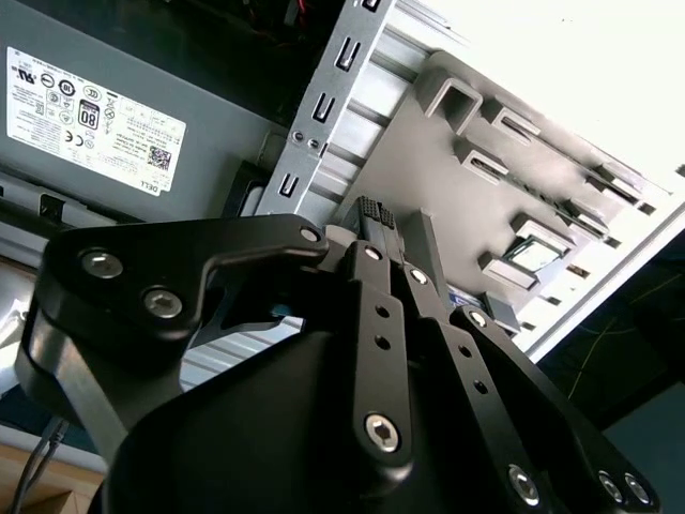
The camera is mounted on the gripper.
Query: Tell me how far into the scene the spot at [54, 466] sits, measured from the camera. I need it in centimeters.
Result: 88.5 cm
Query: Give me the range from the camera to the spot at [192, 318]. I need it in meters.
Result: 0.073 m
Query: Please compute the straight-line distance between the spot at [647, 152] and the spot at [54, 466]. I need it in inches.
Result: 45.1 in
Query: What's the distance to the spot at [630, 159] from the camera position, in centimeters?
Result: 34.9 cm
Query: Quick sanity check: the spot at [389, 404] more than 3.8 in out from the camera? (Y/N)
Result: N
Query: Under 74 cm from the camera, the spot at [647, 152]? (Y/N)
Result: Y
